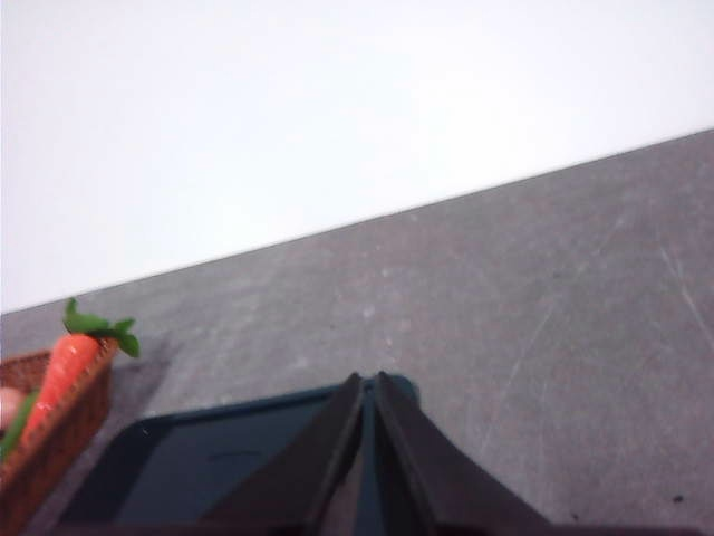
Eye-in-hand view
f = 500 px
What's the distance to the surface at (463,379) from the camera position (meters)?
roughly 0.385 m
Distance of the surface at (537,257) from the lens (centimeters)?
roughly 51.4 cm
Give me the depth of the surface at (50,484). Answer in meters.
roughly 0.404 m
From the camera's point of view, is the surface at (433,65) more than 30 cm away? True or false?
true
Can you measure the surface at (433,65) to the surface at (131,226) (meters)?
roughly 0.513 m
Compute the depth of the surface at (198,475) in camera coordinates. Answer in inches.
roughly 14.6 in
